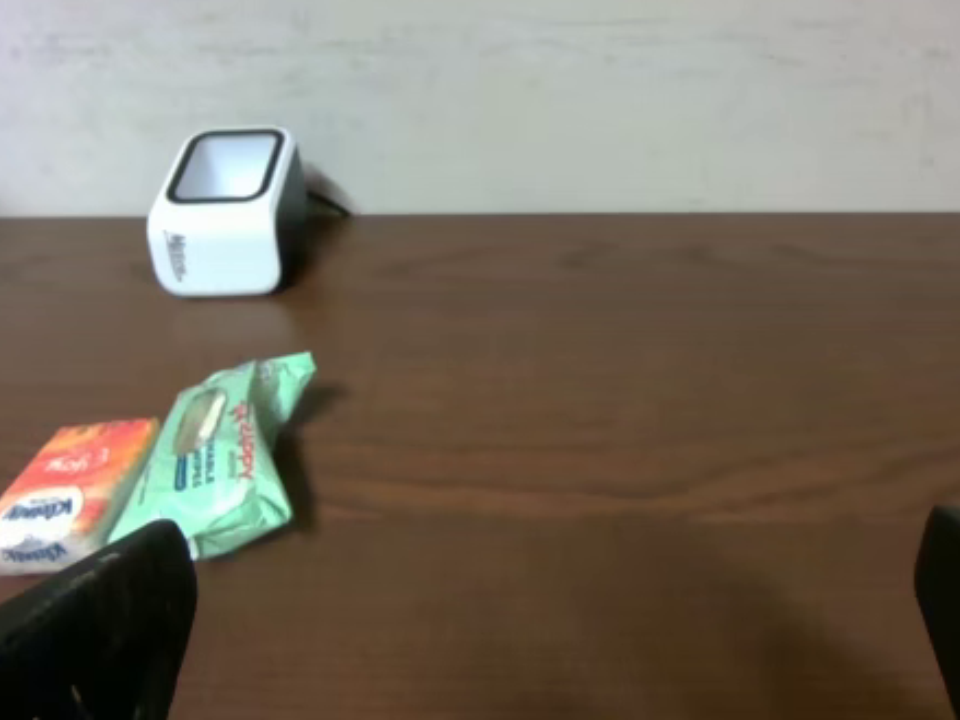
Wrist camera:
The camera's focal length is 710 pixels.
Question: With fingertips that can travel 22 in in a straight line, would the gripper manage to reach the teal packet? True or false?
Answer: True

Question: Should the gripper move to the right or to the left in order to line up with the orange pack?
Answer: Left

Question: Can you tell me whether moving the gripper 8 in forward would bring its fingertips beyond the orange pack? True or false?
Answer: True

